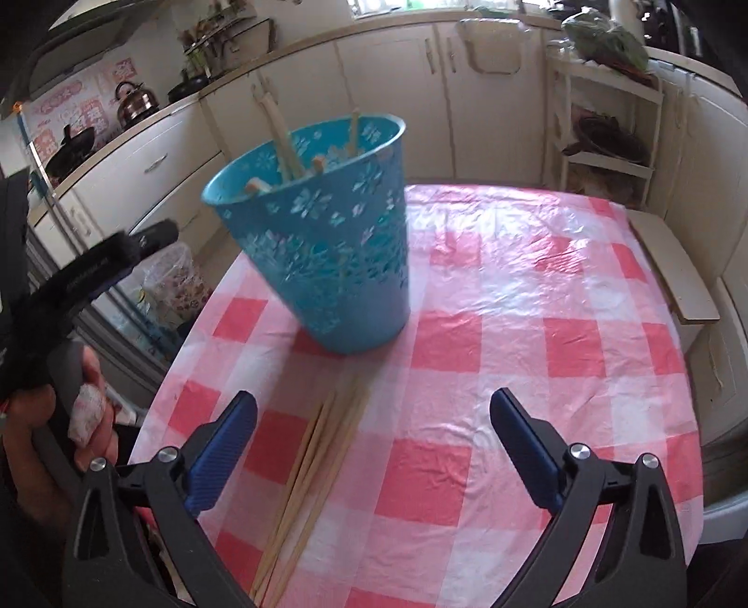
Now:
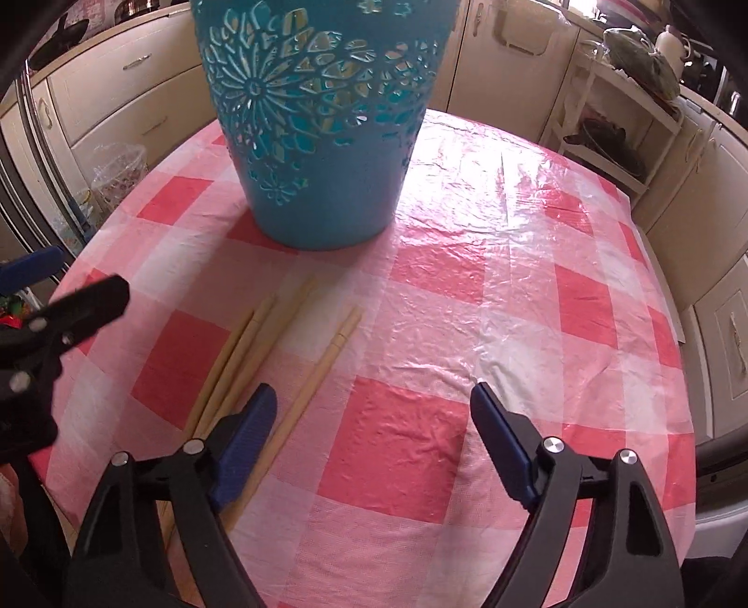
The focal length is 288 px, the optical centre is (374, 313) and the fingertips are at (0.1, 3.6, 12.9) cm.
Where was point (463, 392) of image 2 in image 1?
[466, 439]
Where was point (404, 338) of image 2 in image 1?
[423, 409]
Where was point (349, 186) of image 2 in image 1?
[367, 315]
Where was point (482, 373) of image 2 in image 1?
[480, 423]
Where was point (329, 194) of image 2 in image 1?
[355, 323]
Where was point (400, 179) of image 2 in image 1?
[403, 294]
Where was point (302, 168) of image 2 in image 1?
[333, 312]
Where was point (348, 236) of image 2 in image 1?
[378, 340]
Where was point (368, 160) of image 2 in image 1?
[373, 298]
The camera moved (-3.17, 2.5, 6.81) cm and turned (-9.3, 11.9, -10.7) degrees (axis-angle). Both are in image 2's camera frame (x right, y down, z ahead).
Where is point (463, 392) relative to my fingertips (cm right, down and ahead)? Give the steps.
In image 1: (466, 439)
Lens distortion: large, but it has little effect on this depth
With the camera's turn undone = (466, 439) rotated by (9.3, -11.9, 10.7) degrees = (382, 391)
Parallax in x = 382 - 463 = -81 px
Pixels from centre = 382 - 374 = 8 px
Depth = (focal length · move right - pixels from centre · move ahead) / parallax = (288 · (-3.17) - 8 · 6.81) / (-81) = (-912.96 - 54.48) / (-81) = -967.44 / (-81) = 11.9 cm
Right of the camera ≈ 3.9 cm
Down from the camera ≈ 3.5 cm
Offset = (right, down, depth) - fingertips = (3.9, 3.5, 11.9) - (0.1, 3.6, 12.9) = (3.8, -0.1, -1.0) cm
Would the fingertips close on that exact spot? maybe
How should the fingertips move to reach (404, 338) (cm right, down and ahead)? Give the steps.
In image 1: (423, 409)
Lens distortion: small
With the camera's turn undone = (423, 409) rotated by (9.3, -11.9, 10.7) degrees = (349, 360)
Parallax in x = 349 - 404 = -55 px
Pixels from centre = 349 - 374 = -25 px
Depth = (focal length · move right - pixels from centre · move ahead) / parallax = (288 · (-3.17) - (-25) · 6.81) / (-55) = (-912.96 - (-170.25)) / (-55) = -742.71 / (-55) = 13.5 cm
Right of the camera = (x - centre x) · depth / focal length = (404 - 374) · 13.5 / 288 = 1.4 cm
Down from the camera = (y - centre y) · depth / focal length = (338 - 313) · 13.5 / 288 = 1.2 cm
Offset = (right, down, depth) - fingertips = (1.4, 1.2, 13.5) - (0.1, 3.6, 12.9) = (1.3, -2.4, 0.6) cm
Would the fingertips close on that exact spot? no
